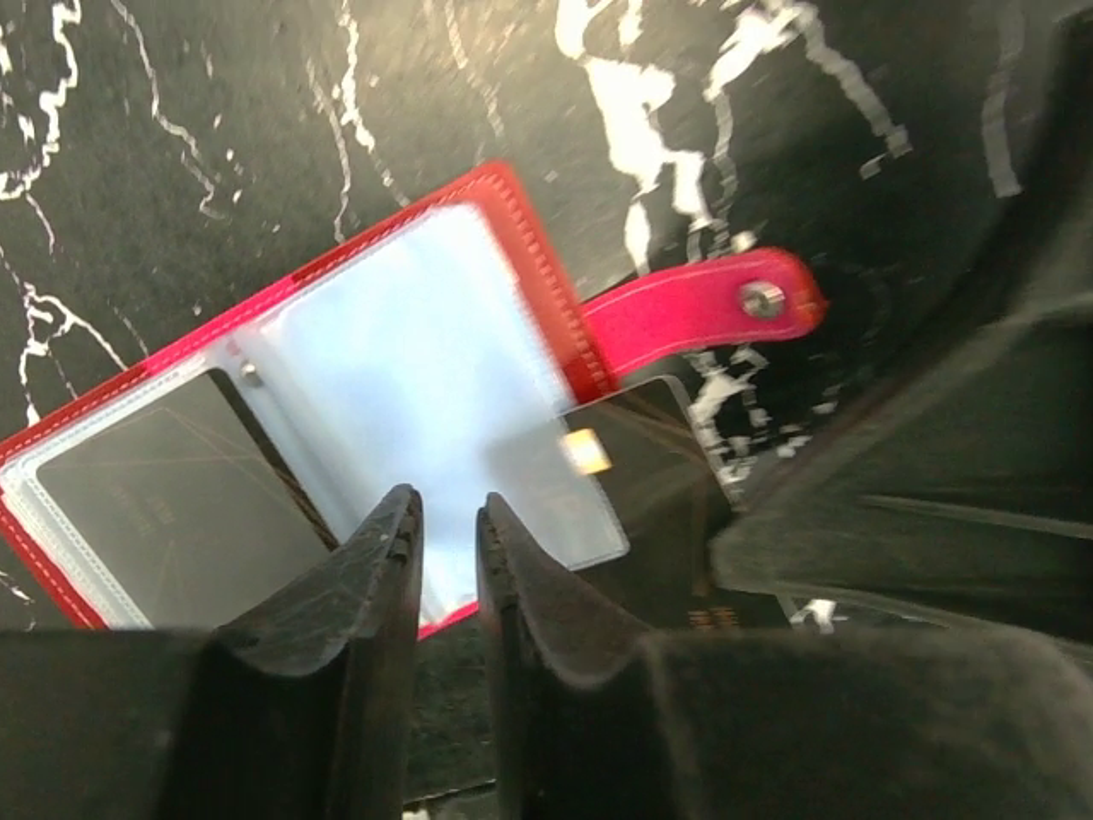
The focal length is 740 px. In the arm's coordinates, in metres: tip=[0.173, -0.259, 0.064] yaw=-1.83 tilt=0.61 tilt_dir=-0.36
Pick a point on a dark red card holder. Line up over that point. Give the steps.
Dark red card holder: pixel (533, 258)
Where the gripper would land: (437, 442)
Offset right in the image ≈ 0.024 m
Offset up in the image ≈ 0.046 m
Image right, in the arm's axes = (cos(yaw), sin(yaw)) = (cos(-1.83), sin(-1.83)) = (-0.256, -0.967)
Image up, in the arm's axes = (-sin(yaw), cos(yaw)) = (0.967, -0.256)
Move = offset right · image right + offset up · image up = 0.024 · (-0.256, -0.967) + 0.046 · (0.967, -0.256) = (0.038, -0.035) m
Goal = tip + move = (0.173, -0.259) + (0.038, -0.035) = (0.211, -0.294) m
Length of the move = √(0.038² + (-0.035)²) = 0.052 m
Lined up before the move (within 0.02 m)? 0.052 ≥ 0.02, so no
